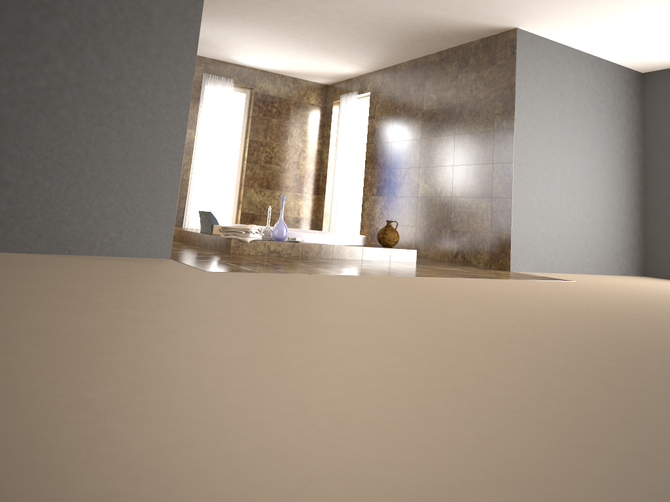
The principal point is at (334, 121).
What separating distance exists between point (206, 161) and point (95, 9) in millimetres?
4400

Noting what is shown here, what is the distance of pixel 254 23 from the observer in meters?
6.50

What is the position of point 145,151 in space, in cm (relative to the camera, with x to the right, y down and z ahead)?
(-127, 21, 380)

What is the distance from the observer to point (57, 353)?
126cm

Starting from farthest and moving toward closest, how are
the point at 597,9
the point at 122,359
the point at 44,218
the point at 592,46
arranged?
the point at 592,46 → the point at 597,9 → the point at 44,218 → the point at 122,359

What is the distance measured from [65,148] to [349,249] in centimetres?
272

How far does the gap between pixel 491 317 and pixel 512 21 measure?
408 cm

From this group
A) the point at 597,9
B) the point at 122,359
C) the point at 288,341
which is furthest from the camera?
the point at 597,9

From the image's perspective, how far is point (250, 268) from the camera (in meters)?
3.56

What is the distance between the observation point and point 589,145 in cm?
639

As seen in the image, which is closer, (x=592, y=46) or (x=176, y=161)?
(x=176, y=161)

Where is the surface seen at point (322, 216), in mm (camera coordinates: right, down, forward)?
(-196, 1457, 8665)

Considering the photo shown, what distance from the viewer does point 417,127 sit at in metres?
7.07

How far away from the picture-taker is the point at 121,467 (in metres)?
0.74

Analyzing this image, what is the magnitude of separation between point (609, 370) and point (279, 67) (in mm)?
7121

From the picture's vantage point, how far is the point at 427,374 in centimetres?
135

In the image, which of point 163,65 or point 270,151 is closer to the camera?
point 163,65

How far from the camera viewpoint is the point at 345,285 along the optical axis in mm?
3109

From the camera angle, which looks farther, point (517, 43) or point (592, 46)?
point (592, 46)

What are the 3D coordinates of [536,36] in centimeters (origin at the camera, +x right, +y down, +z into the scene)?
(218, -91, 610)

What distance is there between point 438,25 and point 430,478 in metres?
5.59

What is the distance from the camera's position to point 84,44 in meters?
3.66

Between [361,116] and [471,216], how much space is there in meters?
3.27
